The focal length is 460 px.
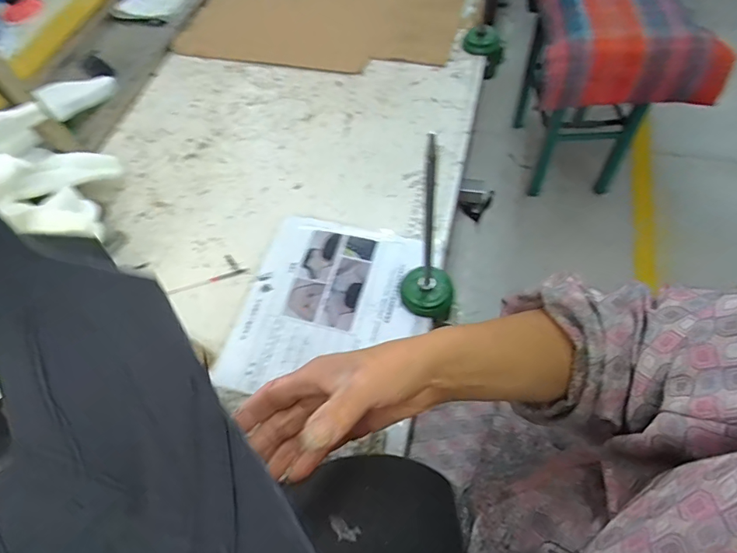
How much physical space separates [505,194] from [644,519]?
1.304 metres

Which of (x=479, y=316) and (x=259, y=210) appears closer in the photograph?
(x=259, y=210)

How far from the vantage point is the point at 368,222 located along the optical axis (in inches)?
22.95

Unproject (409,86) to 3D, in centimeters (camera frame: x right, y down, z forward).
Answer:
(6.2, -29.1, 69.1)

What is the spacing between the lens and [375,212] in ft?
1.936

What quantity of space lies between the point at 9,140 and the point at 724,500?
78.9 cm

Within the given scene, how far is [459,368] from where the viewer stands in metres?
0.312

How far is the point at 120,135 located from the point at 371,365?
0.607 metres

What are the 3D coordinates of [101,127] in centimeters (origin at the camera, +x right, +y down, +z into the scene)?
(-40.1, -22.5, 68.7)

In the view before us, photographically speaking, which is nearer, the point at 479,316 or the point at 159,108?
the point at 159,108

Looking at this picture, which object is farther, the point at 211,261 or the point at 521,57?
the point at 521,57

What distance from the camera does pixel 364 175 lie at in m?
0.623

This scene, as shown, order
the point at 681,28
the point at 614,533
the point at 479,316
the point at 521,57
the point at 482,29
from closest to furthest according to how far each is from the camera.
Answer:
the point at 614,533 < the point at 482,29 < the point at 681,28 < the point at 479,316 < the point at 521,57

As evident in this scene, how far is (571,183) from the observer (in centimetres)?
138.8

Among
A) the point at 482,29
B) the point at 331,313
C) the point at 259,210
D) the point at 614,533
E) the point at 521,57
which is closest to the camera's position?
the point at 614,533

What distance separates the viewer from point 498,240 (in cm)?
136.5

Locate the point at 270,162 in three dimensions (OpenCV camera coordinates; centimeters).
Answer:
(-13.7, -16.1, 64.1)

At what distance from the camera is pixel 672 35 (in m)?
1.023

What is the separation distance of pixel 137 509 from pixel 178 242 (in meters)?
0.454

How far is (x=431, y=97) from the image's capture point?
67.8cm

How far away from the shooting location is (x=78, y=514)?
18.4 centimetres

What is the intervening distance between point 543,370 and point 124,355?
0.278 m

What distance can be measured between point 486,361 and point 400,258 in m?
0.244
